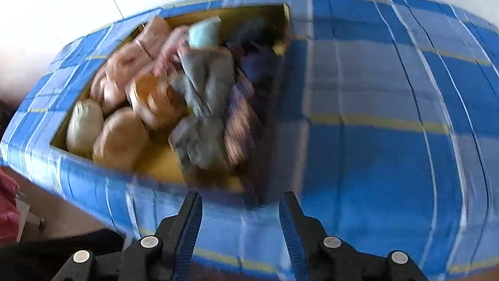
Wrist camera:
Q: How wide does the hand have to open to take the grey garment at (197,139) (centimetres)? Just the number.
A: 4.7
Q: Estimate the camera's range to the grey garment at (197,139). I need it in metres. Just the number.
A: 0.195
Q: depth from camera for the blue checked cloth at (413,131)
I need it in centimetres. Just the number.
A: 18.4
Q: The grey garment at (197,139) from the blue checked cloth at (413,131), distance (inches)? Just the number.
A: 8.1
